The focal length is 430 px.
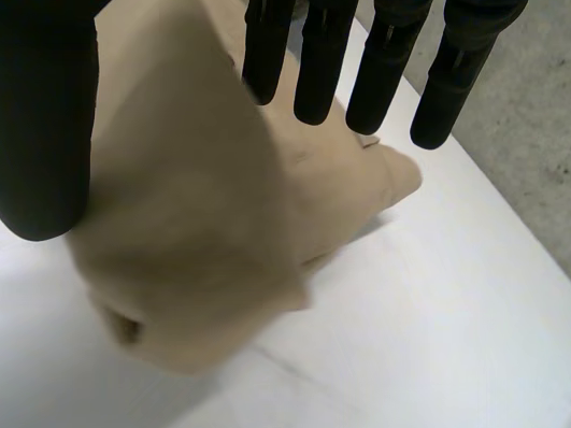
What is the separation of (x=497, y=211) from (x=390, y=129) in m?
0.179

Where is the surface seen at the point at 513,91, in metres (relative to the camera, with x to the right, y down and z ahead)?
(0.305, -0.164, 0.587)

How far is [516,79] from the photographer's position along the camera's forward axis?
0.583 m

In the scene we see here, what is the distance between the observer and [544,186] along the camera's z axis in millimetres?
580

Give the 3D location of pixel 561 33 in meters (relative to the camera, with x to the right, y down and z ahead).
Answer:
(0.341, -0.223, 0.545)

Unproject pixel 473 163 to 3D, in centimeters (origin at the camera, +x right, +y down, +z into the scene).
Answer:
(26.6, -7.1, 61.6)

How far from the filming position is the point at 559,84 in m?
0.554

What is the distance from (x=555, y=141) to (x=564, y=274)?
0.173m

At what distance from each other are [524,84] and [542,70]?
25mm

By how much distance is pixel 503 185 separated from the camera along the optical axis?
61.1 cm

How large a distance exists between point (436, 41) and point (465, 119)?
0.125 metres

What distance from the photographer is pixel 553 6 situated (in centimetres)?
54.6

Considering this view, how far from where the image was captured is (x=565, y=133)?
0.557 meters

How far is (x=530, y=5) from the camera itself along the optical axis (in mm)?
561

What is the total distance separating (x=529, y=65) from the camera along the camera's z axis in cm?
57.1

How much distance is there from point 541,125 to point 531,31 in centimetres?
12.0

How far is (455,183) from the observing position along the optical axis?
0.557 metres

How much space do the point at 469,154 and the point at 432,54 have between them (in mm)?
159
